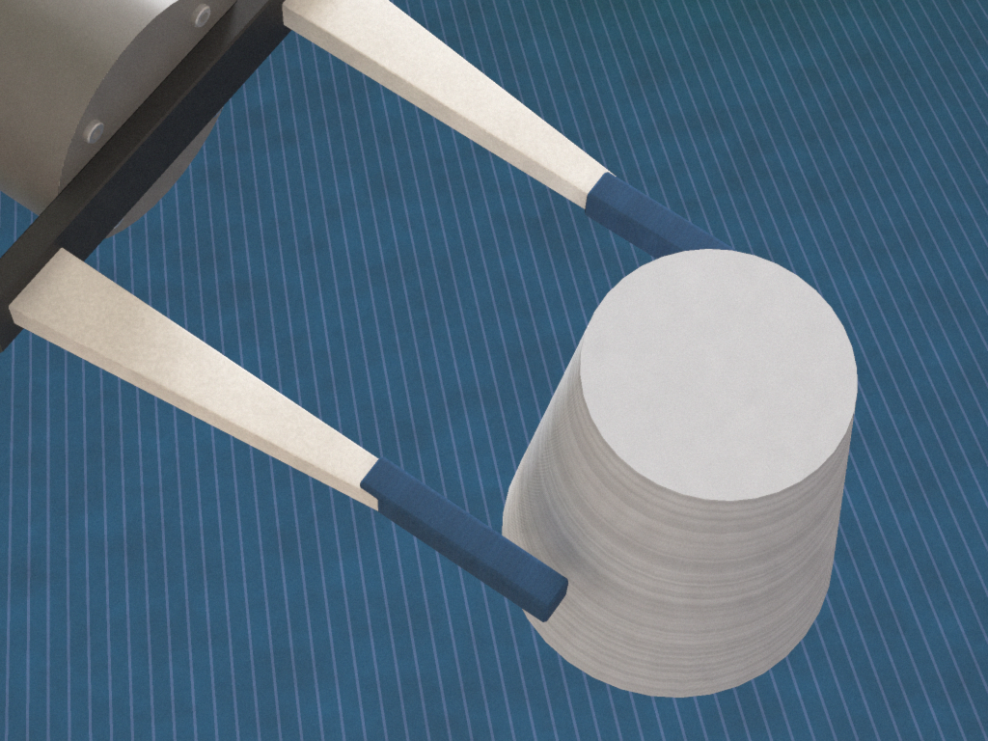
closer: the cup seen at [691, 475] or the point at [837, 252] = the cup seen at [691, 475]
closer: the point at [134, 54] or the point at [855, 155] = the point at [134, 54]
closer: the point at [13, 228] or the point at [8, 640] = the point at [8, 640]
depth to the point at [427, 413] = 2.01 m
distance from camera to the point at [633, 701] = 1.75 m
